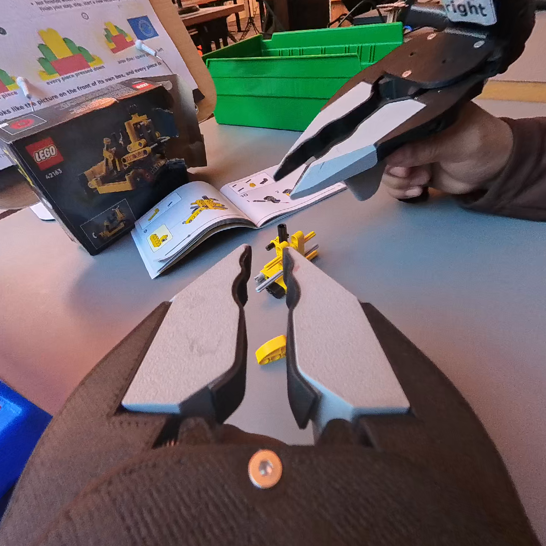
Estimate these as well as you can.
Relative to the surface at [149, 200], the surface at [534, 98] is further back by 11.1 centimeters.
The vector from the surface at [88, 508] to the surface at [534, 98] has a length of 64.7 centimeters.
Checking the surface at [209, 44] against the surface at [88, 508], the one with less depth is the surface at [88, 508].
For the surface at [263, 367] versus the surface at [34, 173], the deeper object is the surface at [34, 173].
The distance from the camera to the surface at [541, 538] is 12.0 centimeters.
